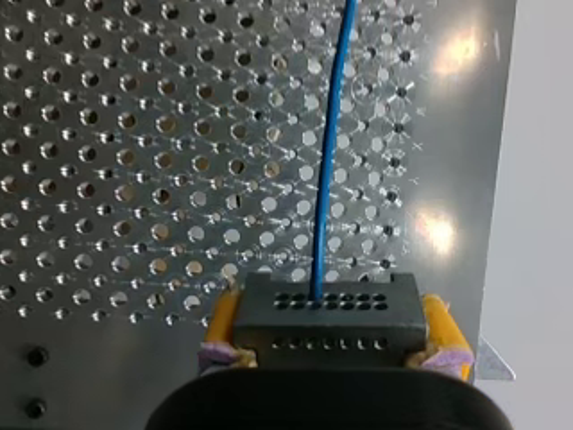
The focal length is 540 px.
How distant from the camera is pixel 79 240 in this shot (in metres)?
0.308

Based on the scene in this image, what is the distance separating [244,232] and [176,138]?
64 mm

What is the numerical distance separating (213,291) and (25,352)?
0.109 metres

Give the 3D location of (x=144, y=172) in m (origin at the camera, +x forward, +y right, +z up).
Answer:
(0.306, -0.079, 0.023)

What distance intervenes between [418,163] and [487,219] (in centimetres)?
5.4

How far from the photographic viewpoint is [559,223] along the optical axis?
33.6cm

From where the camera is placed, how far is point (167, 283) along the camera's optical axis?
1.019 feet

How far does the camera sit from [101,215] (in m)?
0.307

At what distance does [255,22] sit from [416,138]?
0.111 m

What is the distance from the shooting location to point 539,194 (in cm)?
33.4

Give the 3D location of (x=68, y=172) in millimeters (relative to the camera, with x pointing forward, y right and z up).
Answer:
(307, -119, 23)

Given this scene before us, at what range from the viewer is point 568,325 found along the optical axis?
1.129 ft

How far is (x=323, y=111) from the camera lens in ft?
1.001

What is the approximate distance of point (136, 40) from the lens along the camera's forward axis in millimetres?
301
